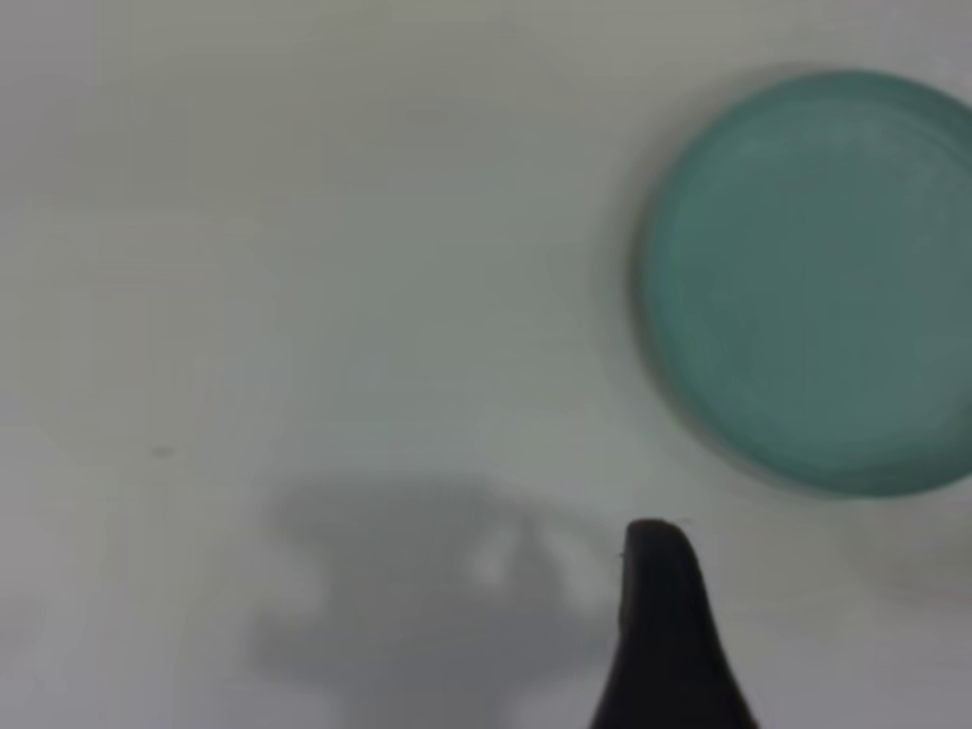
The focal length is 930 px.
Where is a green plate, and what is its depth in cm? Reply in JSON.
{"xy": [805, 287], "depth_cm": 45.2}
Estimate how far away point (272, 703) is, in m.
0.411
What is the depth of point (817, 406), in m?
0.442
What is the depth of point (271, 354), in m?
0.438
